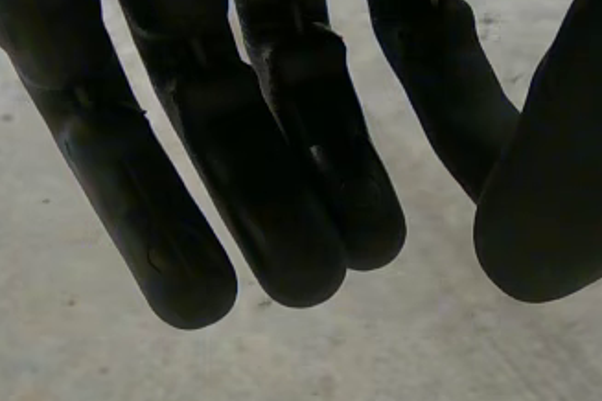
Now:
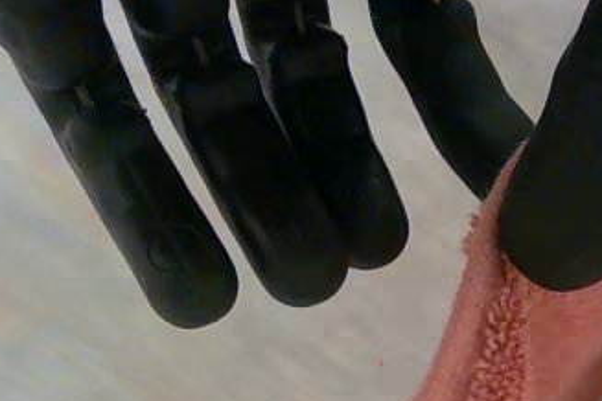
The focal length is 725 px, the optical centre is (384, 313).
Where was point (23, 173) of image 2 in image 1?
out of view
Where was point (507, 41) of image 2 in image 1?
[565, 347]
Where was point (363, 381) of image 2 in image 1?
out of view
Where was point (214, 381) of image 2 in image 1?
out of view
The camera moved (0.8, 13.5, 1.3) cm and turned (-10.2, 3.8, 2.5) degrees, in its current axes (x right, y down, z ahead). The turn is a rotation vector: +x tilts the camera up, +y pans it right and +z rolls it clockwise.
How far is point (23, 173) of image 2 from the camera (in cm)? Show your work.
Same point in image 1: out of view, so can't triangulate
Depth by eye ~ 52.8 cm
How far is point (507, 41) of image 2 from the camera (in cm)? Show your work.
Same point in image 1: (565, 347)
Lens distortion: small
Corrected for the turn = (565, 347) rotated by (10.2, -3.8, -2.5) degrees = (514, 211)
Disparity in y = 211 - 41 = 170 px
Pixels from centre = 211 - 313 = -102 px
Depth = (focal length * move down - pixels from centre * move ahead) / disparity = (725 * 13.5 - (-102) * 1.3) / 170 = (9787.5 - (-132.6)) / 170 = 9920.1 / 170 = 58.4 cm
